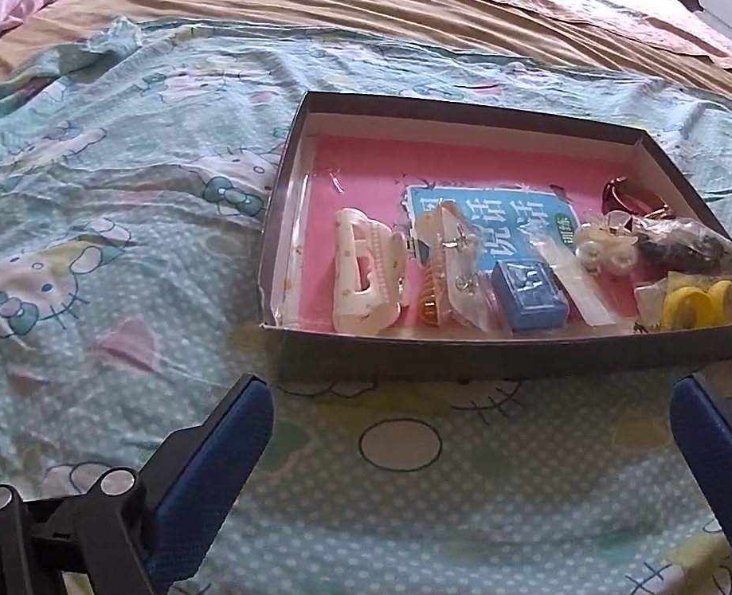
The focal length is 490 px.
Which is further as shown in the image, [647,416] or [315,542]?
[647,416]

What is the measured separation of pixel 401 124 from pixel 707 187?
0.980ft

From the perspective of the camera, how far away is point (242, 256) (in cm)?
28.1

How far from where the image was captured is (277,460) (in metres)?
0.201

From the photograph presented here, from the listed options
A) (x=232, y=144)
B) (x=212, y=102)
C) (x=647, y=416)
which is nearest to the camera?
(x=647, y=416)

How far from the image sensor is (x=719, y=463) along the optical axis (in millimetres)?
75

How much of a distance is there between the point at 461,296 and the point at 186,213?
0.593 ft

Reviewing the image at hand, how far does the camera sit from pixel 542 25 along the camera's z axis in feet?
2.047

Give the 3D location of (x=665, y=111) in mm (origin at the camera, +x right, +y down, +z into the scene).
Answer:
(351, -220, 474)

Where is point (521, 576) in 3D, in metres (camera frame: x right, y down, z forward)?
(0.056, 0.116, 0.170)

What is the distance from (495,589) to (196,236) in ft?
0.800

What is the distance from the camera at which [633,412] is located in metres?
0.226

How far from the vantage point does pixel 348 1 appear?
24.67 inches

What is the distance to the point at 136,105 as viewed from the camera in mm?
397

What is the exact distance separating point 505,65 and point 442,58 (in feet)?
0.252

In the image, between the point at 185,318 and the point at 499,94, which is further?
the point at 499,94

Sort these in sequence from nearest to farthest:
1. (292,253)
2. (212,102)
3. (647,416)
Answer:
(647,416), (292,253), (212,102)

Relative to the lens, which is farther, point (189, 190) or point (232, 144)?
point (232, 144)

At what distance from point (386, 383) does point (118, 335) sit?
5.52 inches

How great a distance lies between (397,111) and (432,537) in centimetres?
30.1

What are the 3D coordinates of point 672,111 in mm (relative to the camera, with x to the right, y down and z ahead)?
(365, -224, 478)

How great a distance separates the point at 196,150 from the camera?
343 mm

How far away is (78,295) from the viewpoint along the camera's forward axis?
0.249m
